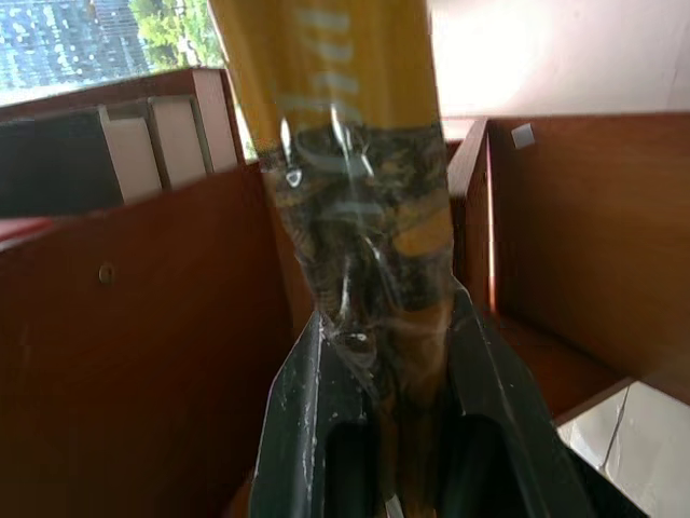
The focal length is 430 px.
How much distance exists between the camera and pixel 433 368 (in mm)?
63

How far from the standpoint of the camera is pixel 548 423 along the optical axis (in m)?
0.06

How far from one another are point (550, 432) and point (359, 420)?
2.7 cm

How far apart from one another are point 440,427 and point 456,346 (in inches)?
0.52

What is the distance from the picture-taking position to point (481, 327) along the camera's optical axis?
76 mm

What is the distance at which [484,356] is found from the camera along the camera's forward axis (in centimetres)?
6.9

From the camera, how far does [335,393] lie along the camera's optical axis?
0.06 meters

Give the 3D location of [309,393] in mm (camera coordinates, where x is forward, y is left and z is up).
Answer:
(65, 5, -20)

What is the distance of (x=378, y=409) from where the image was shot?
0.206 feet

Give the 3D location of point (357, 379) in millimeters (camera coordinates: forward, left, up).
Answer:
(64, -2, -18)

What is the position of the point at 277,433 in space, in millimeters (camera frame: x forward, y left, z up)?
(62, 10, -25)

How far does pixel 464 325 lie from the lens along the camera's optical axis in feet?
0.25

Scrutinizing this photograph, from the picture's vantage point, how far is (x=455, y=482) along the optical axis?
0.07 m

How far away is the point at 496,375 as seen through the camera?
0.07m
